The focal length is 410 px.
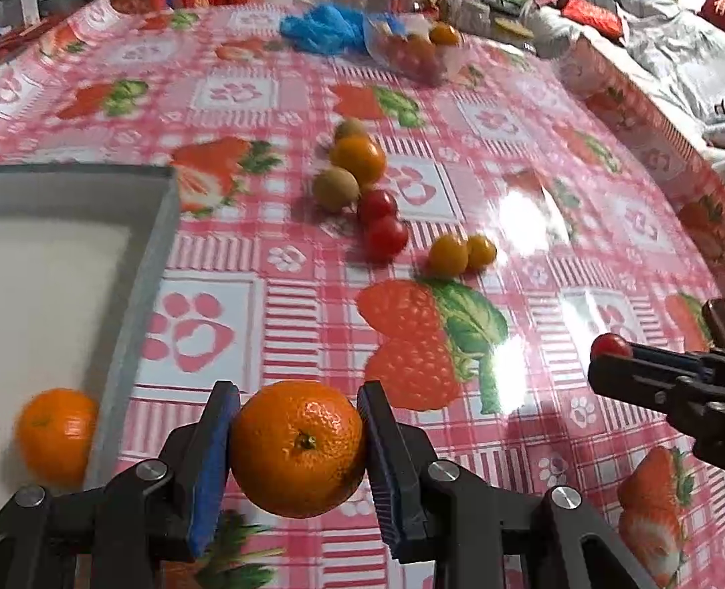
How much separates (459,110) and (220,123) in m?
0.235

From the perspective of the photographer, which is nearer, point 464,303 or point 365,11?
point 464,303

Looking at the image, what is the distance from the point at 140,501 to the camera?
6.2 cm

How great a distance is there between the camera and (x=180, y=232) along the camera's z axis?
0.218 metres

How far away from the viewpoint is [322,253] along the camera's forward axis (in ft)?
0.749

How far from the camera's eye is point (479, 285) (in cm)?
23.8

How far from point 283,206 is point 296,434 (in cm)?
17.9

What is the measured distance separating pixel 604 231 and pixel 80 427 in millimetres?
377

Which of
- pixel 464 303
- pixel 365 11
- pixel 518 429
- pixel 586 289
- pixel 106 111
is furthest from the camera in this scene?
pixel 365 11

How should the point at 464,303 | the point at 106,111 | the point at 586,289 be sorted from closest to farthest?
the point at 464,303 < the point at 586,289 < the point at 106,111

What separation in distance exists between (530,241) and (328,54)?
1.027ft

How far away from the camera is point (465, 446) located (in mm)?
176

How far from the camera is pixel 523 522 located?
0.070 metres

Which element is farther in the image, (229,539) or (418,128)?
(418,128)

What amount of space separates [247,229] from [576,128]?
0.432 metres

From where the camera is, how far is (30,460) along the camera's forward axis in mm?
102

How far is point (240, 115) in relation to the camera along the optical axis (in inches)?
11.92

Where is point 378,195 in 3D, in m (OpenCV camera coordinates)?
(0.010, -0.058, 0.237)

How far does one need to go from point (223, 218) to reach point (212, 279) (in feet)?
0.155

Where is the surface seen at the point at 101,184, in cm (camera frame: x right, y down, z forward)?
(-14.8, -6.5, 19.7)

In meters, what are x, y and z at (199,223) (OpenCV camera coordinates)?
(-0.094, -0.042, 0.225)

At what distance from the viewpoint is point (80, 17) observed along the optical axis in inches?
14.19

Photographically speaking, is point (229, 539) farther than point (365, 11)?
No
